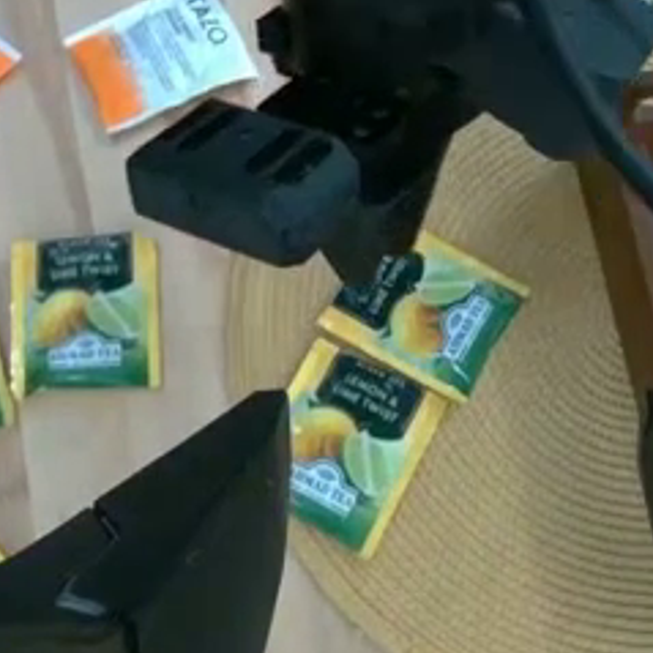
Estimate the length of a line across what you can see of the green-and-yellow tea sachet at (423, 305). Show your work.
Actual size ≈ 6.3 cm
Opposite edges: (391, 365), (455, 250)
Size in pixels = √((455 − 391)² + (365 − 250)²) = 132 px
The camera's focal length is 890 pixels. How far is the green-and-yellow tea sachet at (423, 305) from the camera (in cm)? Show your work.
Distance = focal length × actual size ÷ size in pixels = 890 × 6.3 ÷ 132 = 42.5 cm
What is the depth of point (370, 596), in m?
0.369
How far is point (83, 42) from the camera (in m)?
0.453
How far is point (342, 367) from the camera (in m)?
0.398
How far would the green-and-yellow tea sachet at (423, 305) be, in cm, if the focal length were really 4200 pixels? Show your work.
Distance = focal length × actual size ÷ size in pixels = 4200 × 6.3 ÷ 132 = 200.5 cm
